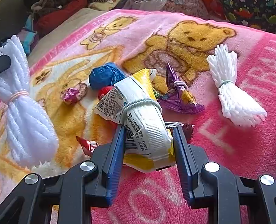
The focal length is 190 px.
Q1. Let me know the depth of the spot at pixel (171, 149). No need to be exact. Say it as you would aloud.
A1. four inches

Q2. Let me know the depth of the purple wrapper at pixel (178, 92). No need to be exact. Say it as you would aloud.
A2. ten inches

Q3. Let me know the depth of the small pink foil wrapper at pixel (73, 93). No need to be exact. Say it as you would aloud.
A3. thirteen inches

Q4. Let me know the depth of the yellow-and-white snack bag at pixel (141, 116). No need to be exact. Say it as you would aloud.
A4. five inches

